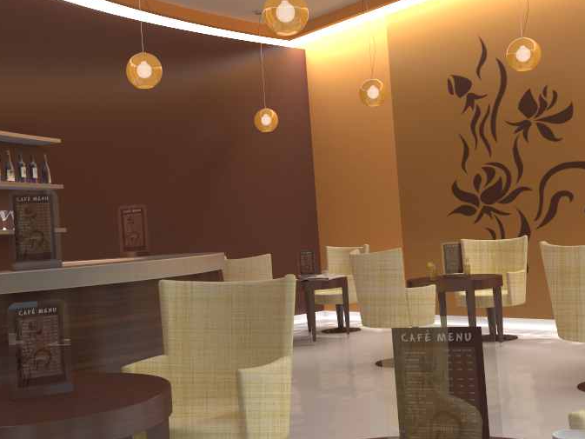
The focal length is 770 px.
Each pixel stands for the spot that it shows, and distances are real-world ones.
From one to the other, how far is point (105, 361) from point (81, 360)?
13cm

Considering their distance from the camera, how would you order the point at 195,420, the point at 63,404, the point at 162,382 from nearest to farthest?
the point at 63,404
the point at 162,382
the point at 195,420

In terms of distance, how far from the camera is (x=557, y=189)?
8.11m

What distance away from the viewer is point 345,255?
962 centimetres

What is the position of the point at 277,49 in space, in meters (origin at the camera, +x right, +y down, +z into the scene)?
(-0.20, -2.32, 10.56)

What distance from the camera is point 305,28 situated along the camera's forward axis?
33.6ft

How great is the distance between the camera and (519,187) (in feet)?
27.7

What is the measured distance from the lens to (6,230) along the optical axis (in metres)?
6.65

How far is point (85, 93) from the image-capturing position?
815 cm

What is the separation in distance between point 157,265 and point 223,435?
1.41 metres

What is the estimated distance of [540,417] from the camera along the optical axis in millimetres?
4609

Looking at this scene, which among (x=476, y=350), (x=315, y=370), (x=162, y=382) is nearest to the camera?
(x=476, y=350)

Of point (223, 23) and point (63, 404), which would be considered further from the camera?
point (223, 23)

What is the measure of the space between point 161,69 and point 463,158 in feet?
13.4

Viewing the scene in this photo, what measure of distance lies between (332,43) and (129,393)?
27.8 feet

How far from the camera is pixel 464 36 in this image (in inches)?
350

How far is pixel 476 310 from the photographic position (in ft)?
29.3

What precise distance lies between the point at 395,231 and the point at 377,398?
15.0 ft

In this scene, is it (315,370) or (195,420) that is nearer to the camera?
(195,420)

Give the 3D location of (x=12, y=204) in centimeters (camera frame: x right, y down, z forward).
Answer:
(-144, -8, 394)

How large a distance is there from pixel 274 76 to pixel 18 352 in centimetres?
821

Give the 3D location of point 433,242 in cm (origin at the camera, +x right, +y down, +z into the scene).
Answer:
(170, 28, 935)
